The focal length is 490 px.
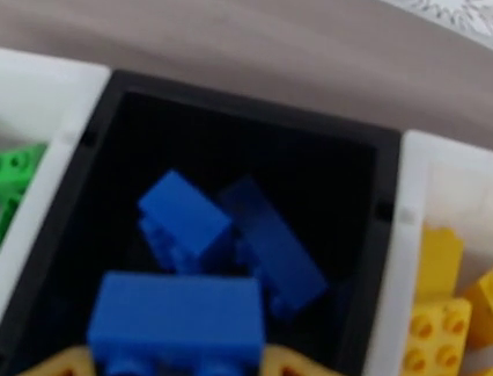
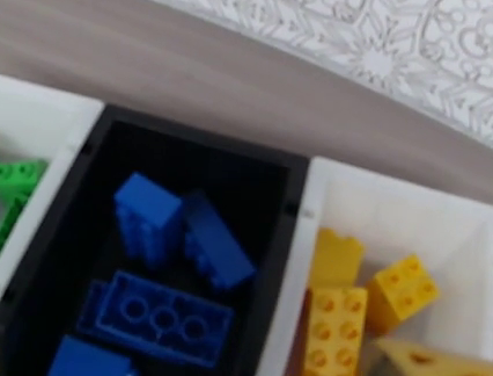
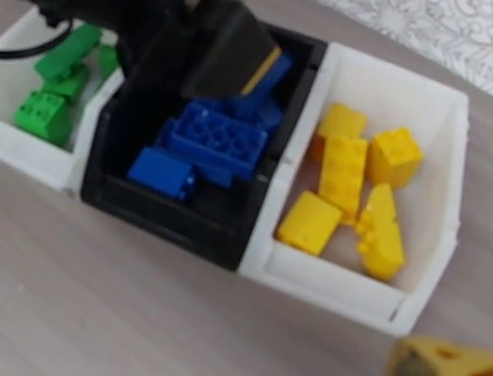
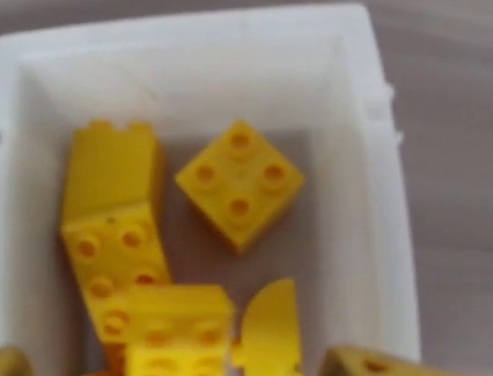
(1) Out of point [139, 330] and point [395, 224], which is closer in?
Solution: Point [395, 224]
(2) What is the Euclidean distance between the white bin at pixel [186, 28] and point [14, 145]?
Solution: 6.2 cm
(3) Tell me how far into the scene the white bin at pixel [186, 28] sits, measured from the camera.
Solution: 13.8 cm
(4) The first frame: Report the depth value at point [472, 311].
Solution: 20.3 cm
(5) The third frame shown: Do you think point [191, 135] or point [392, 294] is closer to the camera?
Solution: Point [392, 294]
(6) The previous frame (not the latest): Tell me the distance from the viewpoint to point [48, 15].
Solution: 21.6 cm
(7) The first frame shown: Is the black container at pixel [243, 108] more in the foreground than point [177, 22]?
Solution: Yes
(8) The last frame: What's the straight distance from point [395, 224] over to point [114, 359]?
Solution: 10.7 cm
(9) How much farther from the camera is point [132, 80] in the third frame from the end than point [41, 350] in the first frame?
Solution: 22.4 cm
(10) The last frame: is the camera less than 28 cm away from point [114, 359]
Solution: Yes
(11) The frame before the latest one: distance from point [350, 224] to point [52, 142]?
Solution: 23.9 cm
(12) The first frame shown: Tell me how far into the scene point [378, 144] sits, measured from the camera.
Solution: 17.7 cm
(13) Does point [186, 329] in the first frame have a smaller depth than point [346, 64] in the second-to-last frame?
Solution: Yes
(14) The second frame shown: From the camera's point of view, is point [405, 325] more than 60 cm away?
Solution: No
